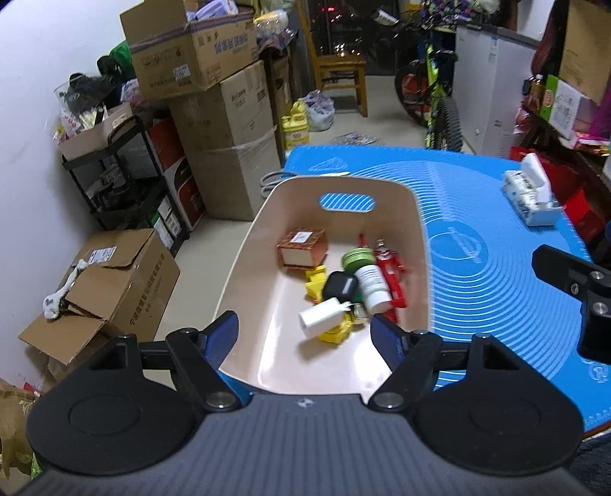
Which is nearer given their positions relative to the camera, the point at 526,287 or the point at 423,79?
the point at 526,287

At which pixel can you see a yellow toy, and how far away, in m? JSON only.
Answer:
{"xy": [315, 284], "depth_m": 0.385}

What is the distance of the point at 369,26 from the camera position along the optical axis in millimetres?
2305

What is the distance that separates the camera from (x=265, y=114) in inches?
45.70

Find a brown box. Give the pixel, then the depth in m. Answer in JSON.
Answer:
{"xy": [304, 252], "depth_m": 0.397}

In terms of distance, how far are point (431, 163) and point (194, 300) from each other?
2.883 feet

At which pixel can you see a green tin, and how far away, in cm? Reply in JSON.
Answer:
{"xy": [357, 260], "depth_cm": 38.1}

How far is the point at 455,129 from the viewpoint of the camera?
796 mm

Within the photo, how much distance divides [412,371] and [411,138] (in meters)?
1.86

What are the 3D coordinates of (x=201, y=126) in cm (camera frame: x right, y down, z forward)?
(-39.0, -44.7, 91.9)

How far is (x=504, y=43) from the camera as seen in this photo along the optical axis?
2.918ft

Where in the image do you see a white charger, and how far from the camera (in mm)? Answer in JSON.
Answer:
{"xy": [321, 319], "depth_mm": 307}

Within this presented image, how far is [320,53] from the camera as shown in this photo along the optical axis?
244.0 cm

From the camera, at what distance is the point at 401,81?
164.3 centimetres

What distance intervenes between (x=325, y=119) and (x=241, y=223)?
99.7cm

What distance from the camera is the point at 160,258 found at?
92.7 centimetres

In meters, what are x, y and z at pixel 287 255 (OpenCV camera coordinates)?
(-0.030, 0.010, 0.413)

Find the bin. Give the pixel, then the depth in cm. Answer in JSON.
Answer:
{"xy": [244, 275], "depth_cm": 32.1}

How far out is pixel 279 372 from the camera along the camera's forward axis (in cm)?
32.6

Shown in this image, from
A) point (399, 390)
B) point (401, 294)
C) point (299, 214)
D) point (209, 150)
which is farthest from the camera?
point (209, 150)

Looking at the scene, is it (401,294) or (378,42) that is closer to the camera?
(401,294)

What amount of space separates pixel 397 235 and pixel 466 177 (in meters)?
0.32

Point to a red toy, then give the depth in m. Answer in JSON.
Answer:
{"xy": [391, 275], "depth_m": 0.371}
